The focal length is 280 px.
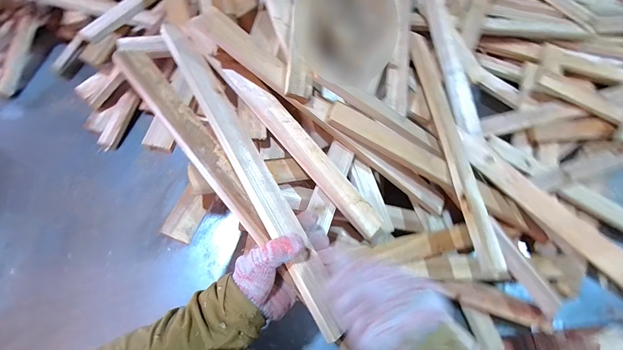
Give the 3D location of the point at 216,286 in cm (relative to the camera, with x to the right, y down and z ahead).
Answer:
(-10.9, 12.8, 32.1)

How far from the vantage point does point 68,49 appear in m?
0.684

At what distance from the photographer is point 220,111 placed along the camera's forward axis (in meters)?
0.394

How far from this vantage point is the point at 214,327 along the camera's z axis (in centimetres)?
30.1

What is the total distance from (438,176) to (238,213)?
0.344 meters

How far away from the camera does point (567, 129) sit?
634 millimetres

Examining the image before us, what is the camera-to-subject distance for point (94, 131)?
65.5 centimetres

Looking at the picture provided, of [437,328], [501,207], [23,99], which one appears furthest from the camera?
[23,99]

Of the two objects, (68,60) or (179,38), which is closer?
(179,38)

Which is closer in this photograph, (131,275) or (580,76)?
(131,275)

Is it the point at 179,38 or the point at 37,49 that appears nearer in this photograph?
the point at 179,38

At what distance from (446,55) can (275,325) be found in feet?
2.074

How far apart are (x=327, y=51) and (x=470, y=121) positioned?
0.319 meters

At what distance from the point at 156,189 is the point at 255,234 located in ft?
1.309

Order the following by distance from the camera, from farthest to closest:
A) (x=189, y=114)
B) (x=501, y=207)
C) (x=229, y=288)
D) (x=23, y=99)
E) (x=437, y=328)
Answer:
(x=23, y=99), (x=501, y=207), (x=189, y=114), (x=229, y=288), (x=437, y=328)

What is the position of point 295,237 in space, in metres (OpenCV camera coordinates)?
(-0.018, 0.070, 0.315)

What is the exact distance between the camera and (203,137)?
37.1 cm

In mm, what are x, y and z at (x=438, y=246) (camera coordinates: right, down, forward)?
(220, 123, 486)

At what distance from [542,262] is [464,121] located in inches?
12.34

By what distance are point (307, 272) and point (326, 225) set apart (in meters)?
0.108

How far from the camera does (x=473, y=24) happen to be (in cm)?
63.6

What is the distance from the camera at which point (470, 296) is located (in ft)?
1.642

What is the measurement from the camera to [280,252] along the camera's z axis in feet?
1.020
